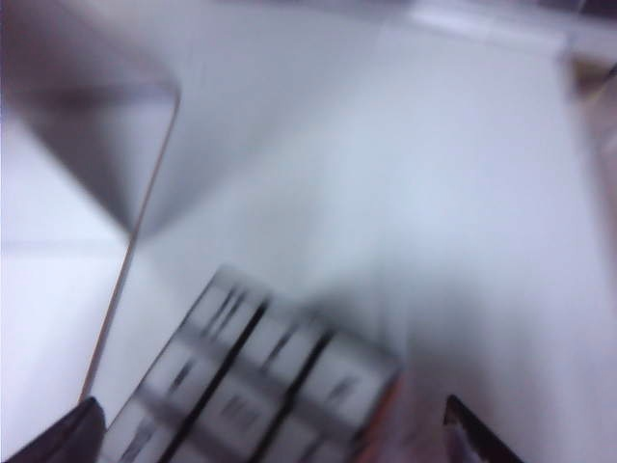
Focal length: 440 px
Compute the distance along the gripper's forward axis from the finger tips to the cube at column 251, row 387. Tell me briefly. Answer: Roughly 0.7 centimeters ahead of the tips.
How far do I need to slide sideways to line up with the cube at column 251, row 387? Tell me briefly. Answer: Probably 0.6 centimeters to the left.
